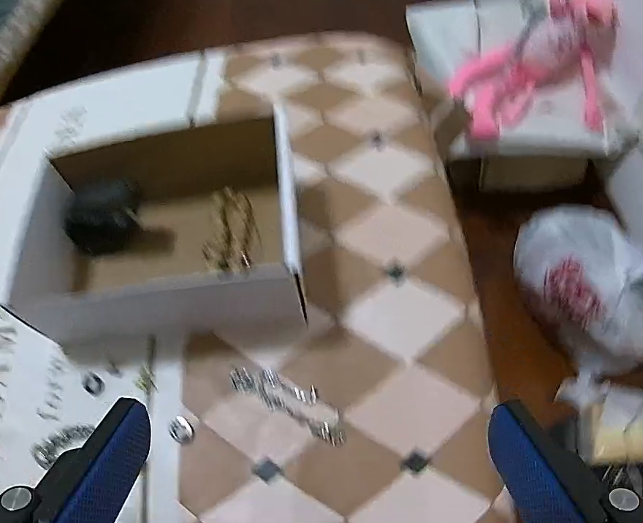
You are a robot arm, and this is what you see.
> Camera distance of the plastic bag @ x=588, y=278?
22.2in.
> Next: the pink plush toy @ x=542, y=67 or the checkered cloth @ x=394, y=338, which is closer to the camera?
The checkered cloth.
> which of the black watch @ x=104, y=218 and the white cardboard box @ x=174, y=306 does the camera see from farther away
The black watch.
> How do the surface at x=33, y=420 and the surface at x=576, y=481 compare, which is closer to the camera?
The surface at x=576, y=481.
